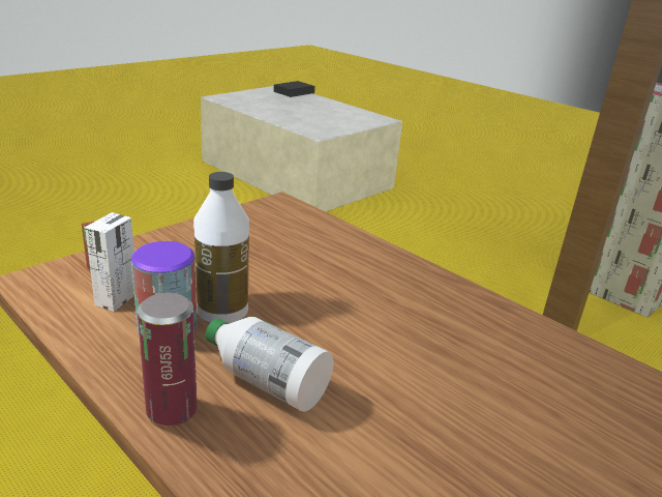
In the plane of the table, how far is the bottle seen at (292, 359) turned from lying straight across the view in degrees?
33
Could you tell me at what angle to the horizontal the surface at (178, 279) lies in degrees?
90
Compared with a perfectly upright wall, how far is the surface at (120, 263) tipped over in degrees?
0
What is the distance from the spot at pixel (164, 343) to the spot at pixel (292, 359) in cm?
14
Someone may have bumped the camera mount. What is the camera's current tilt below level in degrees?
27
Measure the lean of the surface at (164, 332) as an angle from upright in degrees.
0
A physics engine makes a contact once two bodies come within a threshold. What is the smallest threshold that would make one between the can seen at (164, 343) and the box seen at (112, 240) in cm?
18
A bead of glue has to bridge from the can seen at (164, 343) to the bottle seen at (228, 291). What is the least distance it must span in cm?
14
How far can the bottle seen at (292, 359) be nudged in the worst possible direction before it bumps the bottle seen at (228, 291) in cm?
5
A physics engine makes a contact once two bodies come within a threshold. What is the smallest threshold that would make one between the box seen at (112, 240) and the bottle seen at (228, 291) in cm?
9
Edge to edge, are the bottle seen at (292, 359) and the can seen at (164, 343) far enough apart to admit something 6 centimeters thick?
No
